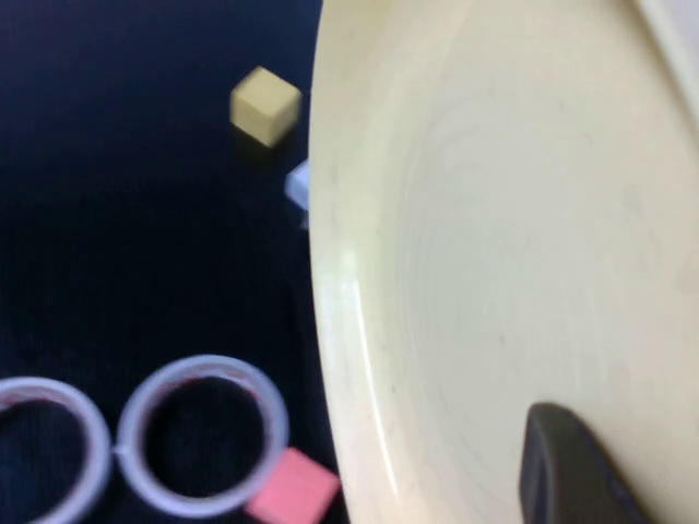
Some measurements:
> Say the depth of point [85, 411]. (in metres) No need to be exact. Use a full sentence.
Point [85, 411] sits 0.39 m from the camera.
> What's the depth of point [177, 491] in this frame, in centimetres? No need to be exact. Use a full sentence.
Point [177, 491] is at a depth of 39 cm.
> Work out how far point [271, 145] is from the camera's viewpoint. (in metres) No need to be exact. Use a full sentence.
From the lens, point [271, 145] is about 0.51 m away.
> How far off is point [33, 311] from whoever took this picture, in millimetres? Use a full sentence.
Relative to the camera, point [33, 311] sits at a depth of 424 mm.
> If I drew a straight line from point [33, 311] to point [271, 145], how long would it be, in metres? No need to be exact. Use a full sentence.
The distance of point [33, 311] from point [271, 145] is about 0.21 m.
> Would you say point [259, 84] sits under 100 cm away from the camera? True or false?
True
